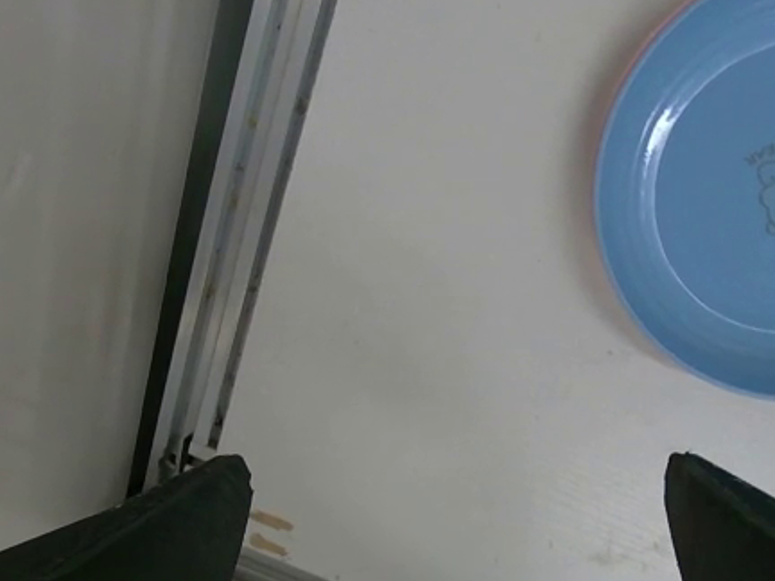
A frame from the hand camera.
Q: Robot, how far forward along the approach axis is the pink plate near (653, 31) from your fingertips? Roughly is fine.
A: 0.26 m.
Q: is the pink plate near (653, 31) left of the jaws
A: Nope.
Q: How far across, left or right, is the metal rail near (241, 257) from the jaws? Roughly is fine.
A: Left by 0.13 m.
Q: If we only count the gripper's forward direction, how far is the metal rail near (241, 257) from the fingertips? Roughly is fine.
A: 0.24 m.
